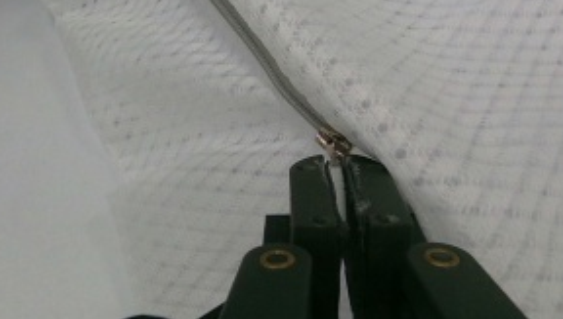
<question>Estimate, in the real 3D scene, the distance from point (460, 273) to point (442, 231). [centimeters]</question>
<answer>3 centimetres</answer>
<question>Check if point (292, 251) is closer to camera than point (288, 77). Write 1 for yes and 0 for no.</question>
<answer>1</answer>
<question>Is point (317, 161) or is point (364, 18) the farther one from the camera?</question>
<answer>point (364, 18)</answer>
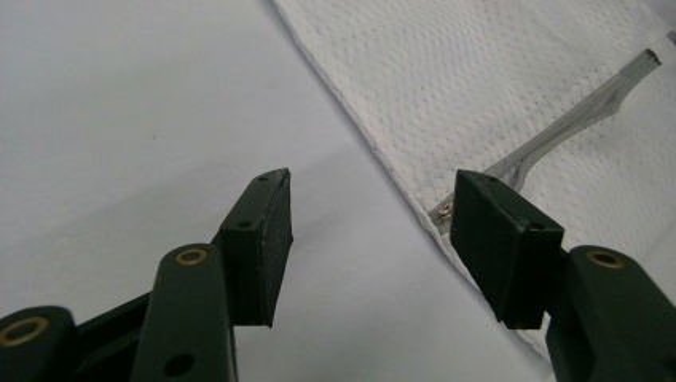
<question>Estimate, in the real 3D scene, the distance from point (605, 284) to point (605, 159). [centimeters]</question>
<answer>18 centimetres</answer>
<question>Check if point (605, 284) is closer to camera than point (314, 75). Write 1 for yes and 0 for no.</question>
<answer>1</answer>
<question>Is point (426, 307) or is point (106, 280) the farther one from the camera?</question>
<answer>point (426, 307)</answer>
